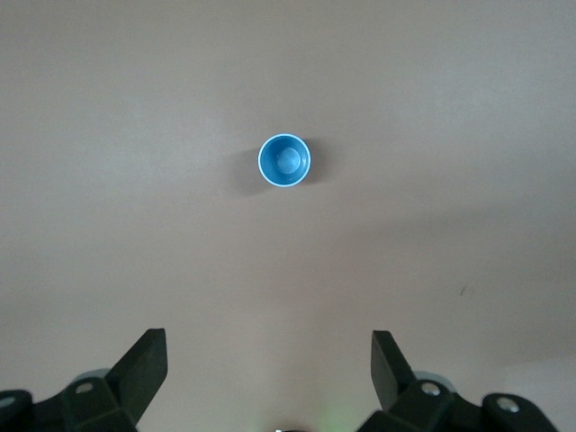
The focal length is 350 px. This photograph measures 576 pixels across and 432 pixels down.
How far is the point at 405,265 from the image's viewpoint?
2.149 ft

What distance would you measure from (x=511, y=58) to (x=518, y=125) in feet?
0.375

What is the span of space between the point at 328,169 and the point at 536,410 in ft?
1.796

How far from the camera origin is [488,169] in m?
0.622

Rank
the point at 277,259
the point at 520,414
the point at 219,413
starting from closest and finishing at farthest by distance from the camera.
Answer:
the point at 520,414 < the point at 277,259 < the point at 219,413

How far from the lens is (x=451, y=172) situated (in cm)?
62.4

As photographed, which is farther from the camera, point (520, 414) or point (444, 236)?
point (444, 236)

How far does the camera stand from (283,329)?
679 millimetres

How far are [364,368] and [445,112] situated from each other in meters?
0.508

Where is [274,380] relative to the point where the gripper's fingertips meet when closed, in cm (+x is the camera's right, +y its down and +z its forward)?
(-2.2, 26.0, 53.3)

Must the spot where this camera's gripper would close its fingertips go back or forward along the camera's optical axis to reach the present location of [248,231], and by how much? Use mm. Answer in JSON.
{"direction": "forward", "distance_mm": 480}

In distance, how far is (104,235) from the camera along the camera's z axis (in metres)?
0.646

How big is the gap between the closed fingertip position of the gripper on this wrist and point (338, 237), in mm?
493

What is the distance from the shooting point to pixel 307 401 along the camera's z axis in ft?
2.316

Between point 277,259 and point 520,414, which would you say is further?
point 277,259

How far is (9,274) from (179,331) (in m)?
0.340

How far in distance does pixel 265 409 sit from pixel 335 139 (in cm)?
55.3

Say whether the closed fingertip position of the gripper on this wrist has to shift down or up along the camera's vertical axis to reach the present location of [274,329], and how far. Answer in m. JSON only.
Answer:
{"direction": "down", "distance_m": 0.152}

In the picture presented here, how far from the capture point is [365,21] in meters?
0.580

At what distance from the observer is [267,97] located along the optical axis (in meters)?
0.602

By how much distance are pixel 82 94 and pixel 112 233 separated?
0.821 ft

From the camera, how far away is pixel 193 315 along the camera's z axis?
2.210 feet

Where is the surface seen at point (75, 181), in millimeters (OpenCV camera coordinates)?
(-392, -70, 628)

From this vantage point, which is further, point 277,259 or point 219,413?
point 219,413

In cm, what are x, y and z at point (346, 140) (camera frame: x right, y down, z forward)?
(9.7, -13.9, 61.5)

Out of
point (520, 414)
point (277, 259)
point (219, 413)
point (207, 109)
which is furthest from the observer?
point (219, 413)

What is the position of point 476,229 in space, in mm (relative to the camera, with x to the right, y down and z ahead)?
(344, 19, 642)
